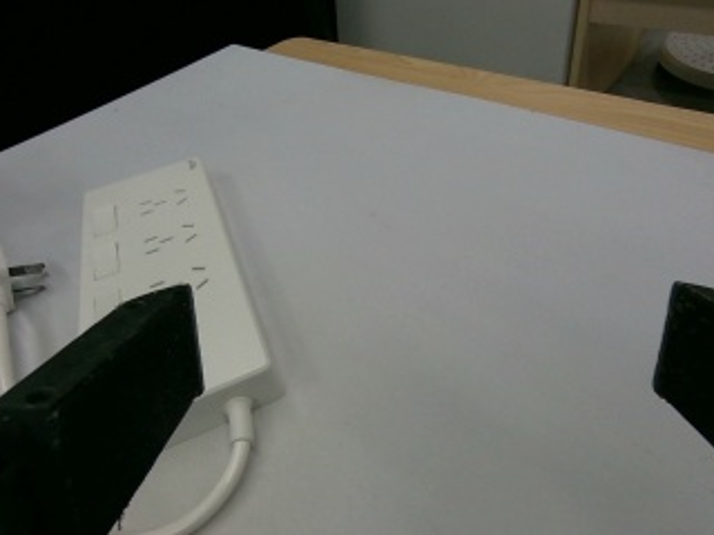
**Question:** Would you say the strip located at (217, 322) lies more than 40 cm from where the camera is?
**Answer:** No.

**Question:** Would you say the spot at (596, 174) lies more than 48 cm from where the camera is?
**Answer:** No.

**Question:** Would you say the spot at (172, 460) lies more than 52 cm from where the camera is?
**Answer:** No.

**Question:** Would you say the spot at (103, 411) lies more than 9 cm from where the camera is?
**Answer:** No.

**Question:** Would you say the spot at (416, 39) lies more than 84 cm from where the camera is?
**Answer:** Yes.

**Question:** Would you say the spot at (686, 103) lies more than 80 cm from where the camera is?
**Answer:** Yes.

